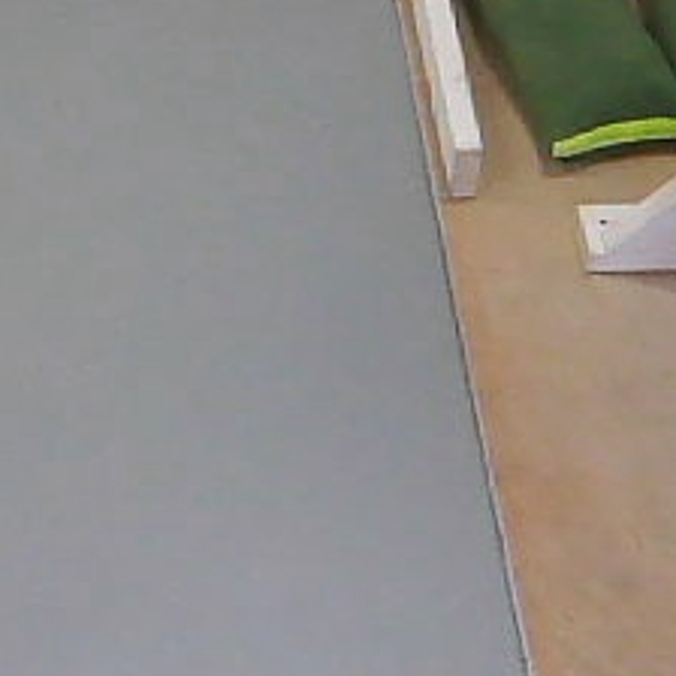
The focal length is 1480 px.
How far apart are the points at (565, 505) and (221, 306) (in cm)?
44.9
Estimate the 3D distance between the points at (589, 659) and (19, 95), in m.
1.031
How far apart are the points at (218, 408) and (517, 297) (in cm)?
36.7
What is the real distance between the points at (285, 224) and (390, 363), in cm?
24.8
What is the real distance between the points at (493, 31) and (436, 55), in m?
0.114
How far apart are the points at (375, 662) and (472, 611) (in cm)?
11.6
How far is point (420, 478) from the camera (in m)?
1.547
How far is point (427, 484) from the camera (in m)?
1.542
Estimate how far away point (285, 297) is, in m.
1.704
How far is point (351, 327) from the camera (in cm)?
168.1
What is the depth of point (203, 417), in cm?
159.4
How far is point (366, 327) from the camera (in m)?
1.676
